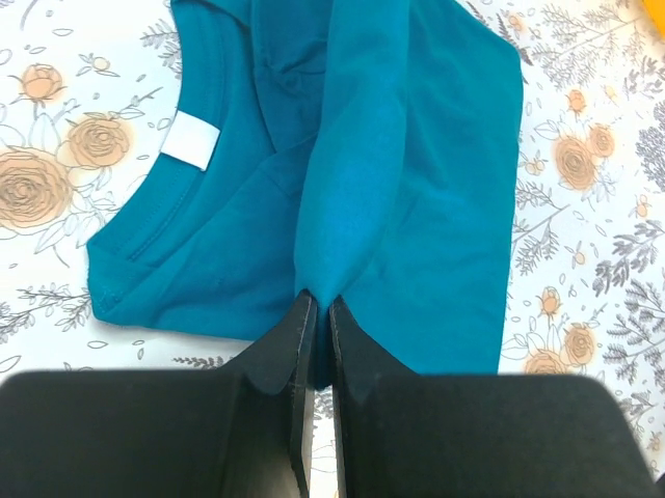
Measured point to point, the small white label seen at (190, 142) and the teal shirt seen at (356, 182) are 12 centimeters apart.
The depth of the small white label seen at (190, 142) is 22 centimeters.
